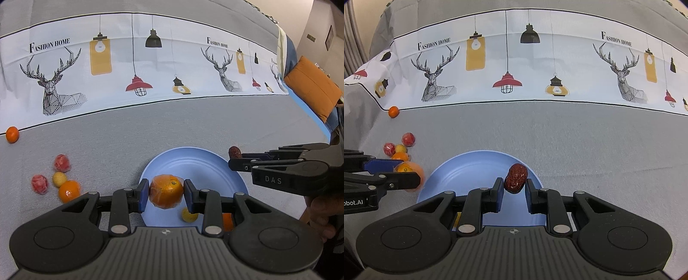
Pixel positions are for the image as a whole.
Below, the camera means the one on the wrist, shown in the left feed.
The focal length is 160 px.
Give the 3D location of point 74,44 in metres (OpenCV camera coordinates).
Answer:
(-0.260, -0.277, 0.330)

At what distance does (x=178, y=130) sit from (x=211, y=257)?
0.331m

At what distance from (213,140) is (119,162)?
0.716ft

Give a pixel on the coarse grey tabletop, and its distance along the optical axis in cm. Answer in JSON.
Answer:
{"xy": [129, 129], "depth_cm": 34.0}

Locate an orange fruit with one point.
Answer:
(227, 220)

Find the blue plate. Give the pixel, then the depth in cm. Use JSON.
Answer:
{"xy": [193, 159], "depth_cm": 30.8}

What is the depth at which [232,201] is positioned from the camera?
0.302 feet

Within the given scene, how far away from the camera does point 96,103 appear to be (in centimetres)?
36.8

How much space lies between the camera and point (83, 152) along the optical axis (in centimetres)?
27.6

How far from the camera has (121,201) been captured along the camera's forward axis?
3.40 inches

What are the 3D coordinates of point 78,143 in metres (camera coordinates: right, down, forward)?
(-0.177, 0.000, 0.286)

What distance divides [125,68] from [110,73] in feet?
0.152

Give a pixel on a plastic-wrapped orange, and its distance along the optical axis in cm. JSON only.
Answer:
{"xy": [166, 191], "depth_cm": 14.0}

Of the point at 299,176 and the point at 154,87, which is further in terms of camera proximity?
the point at 154,87

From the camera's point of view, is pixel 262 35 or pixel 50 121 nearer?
pixel 50 121

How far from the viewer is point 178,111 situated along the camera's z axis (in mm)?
415

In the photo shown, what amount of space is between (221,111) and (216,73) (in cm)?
20.5

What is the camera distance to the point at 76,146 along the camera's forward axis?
28.0 centimetres

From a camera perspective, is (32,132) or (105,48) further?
(105,48)

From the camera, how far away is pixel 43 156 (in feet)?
0.793

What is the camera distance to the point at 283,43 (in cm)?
78.9
